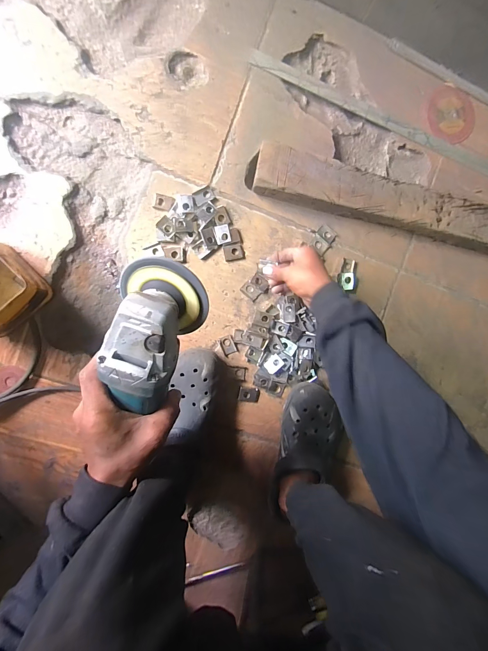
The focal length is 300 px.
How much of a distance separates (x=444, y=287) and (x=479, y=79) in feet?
1.414

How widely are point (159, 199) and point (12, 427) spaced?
1.503ft

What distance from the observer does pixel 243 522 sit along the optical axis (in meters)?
0.605

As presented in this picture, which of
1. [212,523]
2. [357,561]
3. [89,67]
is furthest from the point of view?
[212,523]

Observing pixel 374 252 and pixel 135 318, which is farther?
pixel 374 252

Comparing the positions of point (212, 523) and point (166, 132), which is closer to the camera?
point (166, 132)

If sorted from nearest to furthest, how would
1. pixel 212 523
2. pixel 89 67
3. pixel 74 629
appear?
pixel 74 629 < pixel 89 67 < pixel 212 523

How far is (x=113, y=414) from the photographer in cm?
29.0

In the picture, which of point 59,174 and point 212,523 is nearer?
point 59,174

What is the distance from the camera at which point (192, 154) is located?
0.535 meters

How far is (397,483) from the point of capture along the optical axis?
0.313 m

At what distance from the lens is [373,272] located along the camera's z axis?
0.598m

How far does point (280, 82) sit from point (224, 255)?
33.2 centimetres

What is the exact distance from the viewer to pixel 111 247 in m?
0.531

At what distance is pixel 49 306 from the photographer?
0.514m

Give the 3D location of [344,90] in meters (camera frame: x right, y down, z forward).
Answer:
(0.194, -0.452, 0.587)

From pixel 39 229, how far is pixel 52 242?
0.097ft

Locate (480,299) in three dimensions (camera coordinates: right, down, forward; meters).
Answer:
(0.506, -0.055, 0.652)

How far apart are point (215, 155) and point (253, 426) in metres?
0.499

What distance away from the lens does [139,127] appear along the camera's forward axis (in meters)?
0.516

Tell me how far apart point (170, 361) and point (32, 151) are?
0.479 m

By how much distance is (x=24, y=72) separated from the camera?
1.589 ft

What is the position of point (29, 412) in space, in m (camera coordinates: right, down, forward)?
(-0.363, 0.147, 0.515)
